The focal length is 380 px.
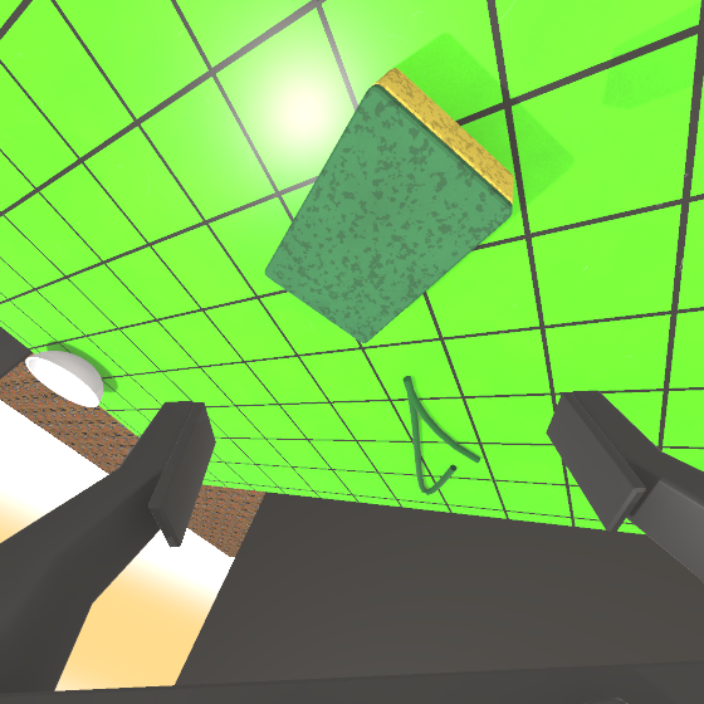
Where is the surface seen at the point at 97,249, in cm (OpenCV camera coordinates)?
(-19.1, -7.7, 28.5)

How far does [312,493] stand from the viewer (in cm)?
50.2

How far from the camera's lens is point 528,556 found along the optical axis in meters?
0.505

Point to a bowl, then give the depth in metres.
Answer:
(64, 379), 0.447 metres

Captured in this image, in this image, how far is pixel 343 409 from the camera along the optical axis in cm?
33.7

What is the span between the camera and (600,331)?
0.207 metres

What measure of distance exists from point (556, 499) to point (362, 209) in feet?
1.034

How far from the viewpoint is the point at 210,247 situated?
0.818 feet

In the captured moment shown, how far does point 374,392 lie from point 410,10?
231 millimetres

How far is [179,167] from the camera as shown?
0.214 m

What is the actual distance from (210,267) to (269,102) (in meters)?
0.120

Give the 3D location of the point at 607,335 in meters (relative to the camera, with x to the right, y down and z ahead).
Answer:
(0.140, -0.009, 0.207)

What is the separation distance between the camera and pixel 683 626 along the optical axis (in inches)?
15.79

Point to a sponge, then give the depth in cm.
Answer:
(390, 210), 15.8 cm

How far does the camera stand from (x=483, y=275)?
20.5cm

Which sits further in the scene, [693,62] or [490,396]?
[490,396]

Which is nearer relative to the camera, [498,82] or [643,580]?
[498,82]

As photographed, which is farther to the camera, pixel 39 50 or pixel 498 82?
pixel 39 50

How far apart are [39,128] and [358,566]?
62.3cm
